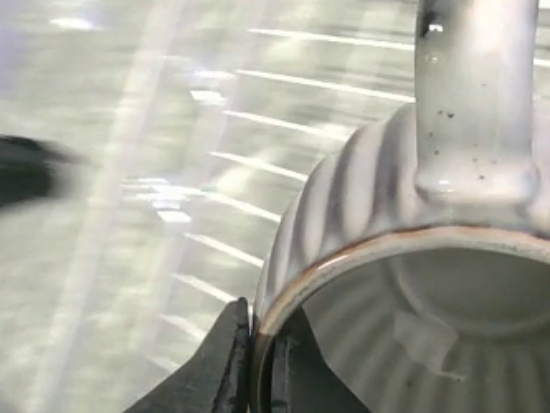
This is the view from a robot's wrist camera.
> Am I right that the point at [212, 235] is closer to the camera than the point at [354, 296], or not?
No.
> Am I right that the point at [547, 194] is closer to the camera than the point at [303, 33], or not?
Yes.
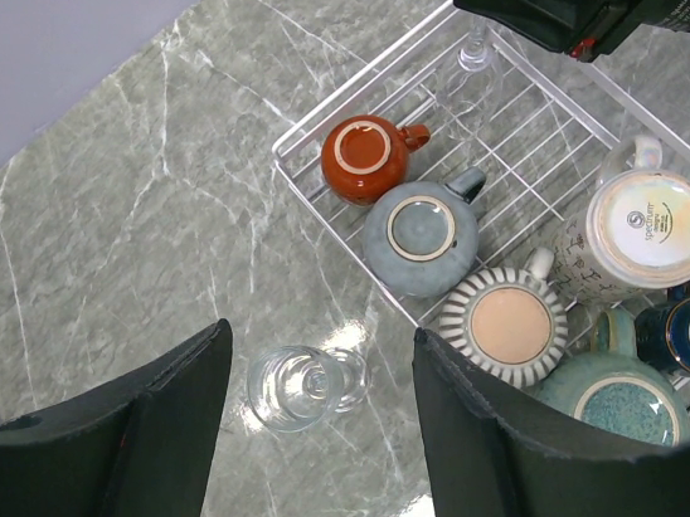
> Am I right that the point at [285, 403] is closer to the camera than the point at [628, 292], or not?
No.
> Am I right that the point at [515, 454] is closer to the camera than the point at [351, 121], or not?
Yes.
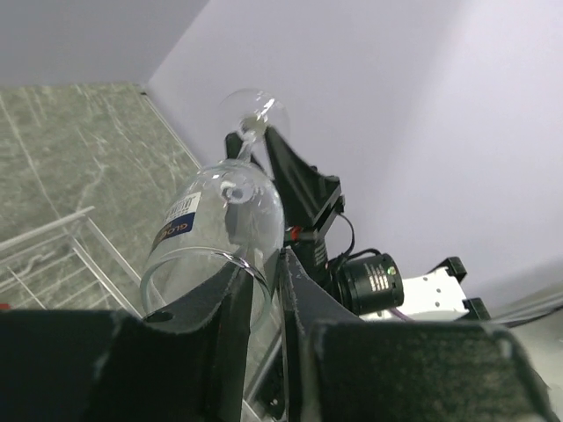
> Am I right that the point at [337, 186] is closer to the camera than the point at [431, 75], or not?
Yes.
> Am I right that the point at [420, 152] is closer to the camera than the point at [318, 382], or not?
No.
